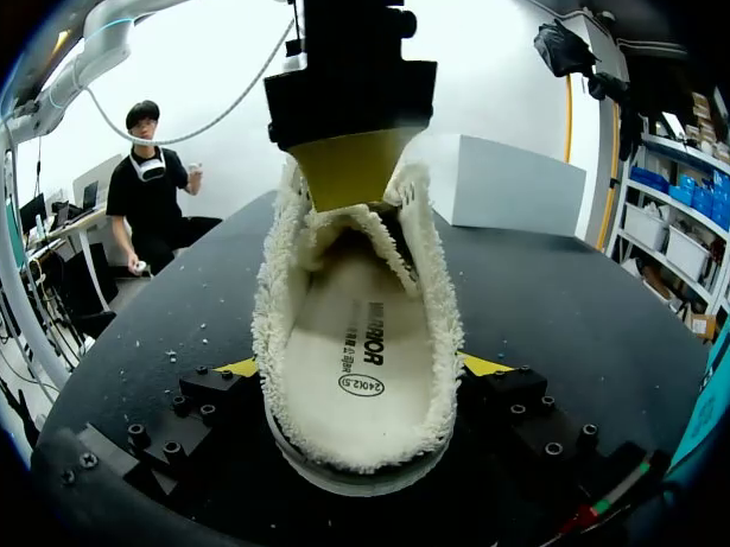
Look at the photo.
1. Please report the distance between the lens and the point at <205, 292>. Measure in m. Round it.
0.19 metres.
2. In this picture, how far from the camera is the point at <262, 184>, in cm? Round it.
135 centimetres.
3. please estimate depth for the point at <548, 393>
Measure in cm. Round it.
10 centimetres.
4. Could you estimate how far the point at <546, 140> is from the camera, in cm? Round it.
121 centimetres.
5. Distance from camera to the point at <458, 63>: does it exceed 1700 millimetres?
No.
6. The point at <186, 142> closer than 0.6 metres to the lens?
No.
